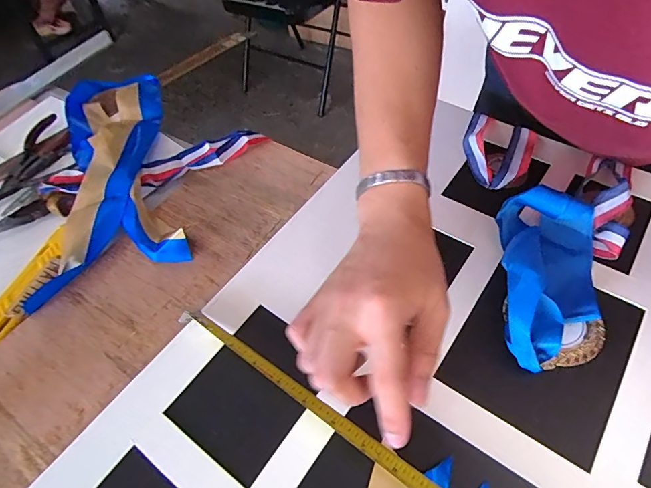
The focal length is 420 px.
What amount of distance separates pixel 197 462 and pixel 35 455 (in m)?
0.122

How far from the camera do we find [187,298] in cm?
38.2

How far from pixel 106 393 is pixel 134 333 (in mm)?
50

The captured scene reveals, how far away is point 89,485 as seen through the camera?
0.299 meters

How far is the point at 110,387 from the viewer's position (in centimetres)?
34.4

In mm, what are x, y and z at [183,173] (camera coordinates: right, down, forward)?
(-154, -77, 472)

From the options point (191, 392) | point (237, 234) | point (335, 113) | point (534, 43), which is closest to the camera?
point (534, 43)

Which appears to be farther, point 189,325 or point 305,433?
point 189,325

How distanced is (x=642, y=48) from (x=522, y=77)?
0.323ft

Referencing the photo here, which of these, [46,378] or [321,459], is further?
[46,378]

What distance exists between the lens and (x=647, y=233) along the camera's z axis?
1.168 ft

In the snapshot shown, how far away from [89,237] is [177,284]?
0.110m

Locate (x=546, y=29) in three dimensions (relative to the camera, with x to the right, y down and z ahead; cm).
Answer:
(14.4, -14.0, 26.3)

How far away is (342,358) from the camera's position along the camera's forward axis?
244 millimetres

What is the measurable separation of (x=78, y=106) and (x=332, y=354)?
50.9 cm

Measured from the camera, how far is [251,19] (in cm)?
185.5

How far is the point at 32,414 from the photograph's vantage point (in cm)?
33.8

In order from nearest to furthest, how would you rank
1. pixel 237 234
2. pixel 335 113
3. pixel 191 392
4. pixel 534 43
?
pixel 534 43 → pixel 191 392 → pixel 237 234 → pixel 335 113

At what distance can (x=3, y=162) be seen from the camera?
51.7cm

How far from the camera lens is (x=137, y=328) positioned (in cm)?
37.1

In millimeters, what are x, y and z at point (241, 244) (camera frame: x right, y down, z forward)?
(-81, 0, 412)

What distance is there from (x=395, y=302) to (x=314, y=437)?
0.125 metres

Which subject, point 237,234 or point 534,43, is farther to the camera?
point 237,234
